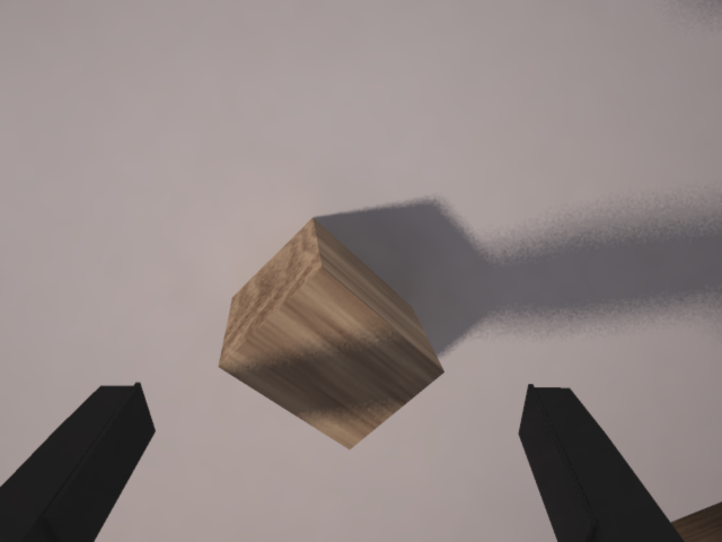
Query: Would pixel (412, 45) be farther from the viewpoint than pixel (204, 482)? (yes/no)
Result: no
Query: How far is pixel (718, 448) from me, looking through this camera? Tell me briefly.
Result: Depth: 19.9 centimeters.
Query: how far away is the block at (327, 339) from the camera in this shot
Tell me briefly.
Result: Approximately 10.2 centimeters.
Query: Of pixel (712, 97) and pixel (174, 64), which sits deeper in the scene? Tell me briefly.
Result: Looks like pixel (712, 97).
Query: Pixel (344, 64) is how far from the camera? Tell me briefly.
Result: About 10.6 centimeters.
